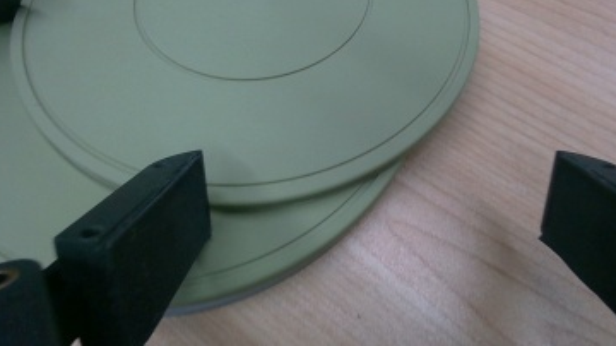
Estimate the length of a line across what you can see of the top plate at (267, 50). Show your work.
True size ≈ 13.8 cm
Edges: (14, 70), (469, 70)
Apparent size = 469 - 14 = 455 px
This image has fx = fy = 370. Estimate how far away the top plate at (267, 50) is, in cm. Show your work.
Distance = focal length * true size / apparent size = 370 * 13.8 / 455 = 11.2 cm
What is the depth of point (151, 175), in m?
0.070
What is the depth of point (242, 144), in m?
0.105
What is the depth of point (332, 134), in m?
0.107
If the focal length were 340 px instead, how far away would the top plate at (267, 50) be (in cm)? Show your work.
Distance = focal length * true size / apparent size = 340 * 13.8 / 455 = 10.3 cm
